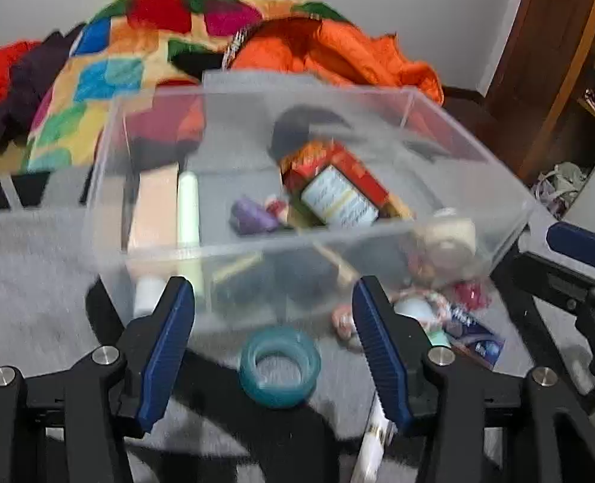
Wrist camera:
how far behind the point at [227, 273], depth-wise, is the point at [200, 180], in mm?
129
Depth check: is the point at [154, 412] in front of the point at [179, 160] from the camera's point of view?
yes
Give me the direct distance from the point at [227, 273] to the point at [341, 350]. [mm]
85
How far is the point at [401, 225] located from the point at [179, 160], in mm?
189
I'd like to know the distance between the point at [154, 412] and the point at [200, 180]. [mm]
235
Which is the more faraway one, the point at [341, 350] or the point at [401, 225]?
point at [341, 350]
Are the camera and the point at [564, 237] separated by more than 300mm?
no
